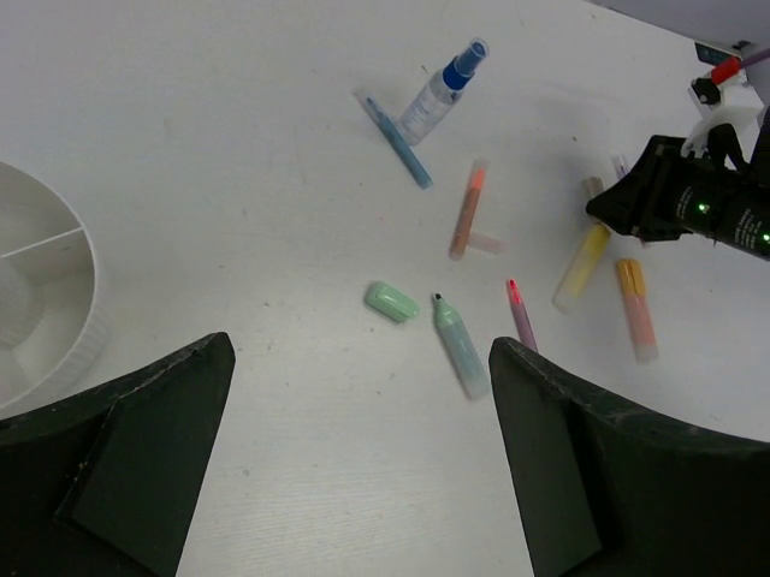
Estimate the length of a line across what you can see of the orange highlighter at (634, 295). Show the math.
True span: about 11.9 cm
Edge pixels: (626, 258), (649, 360)
Span in pixels = sqrt((649 - 626)^2 + (360 - 258)^2) = 105 px
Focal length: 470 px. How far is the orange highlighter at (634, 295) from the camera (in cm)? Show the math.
Distance from the camera = focal length * true span / span in pixels = 470 * 11.9 / 105 = 53.3 cm
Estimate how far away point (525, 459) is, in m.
0.116
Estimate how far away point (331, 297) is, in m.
0.414
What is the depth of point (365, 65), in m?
0.480
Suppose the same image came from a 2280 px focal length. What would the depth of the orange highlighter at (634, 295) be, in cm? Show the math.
Distance from the camera = focal length * true span / span in pixels = 2280 * 11.9 / 105 = 258.4 cm
